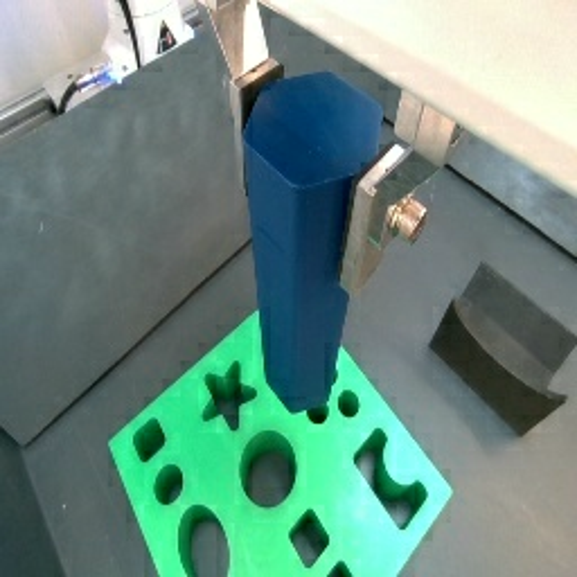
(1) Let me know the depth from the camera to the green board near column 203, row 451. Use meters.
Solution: approximately 0.337 m
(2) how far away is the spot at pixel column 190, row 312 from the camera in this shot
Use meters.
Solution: approximately 0.467 m
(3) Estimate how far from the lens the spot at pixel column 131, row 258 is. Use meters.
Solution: approximately 0.426 m
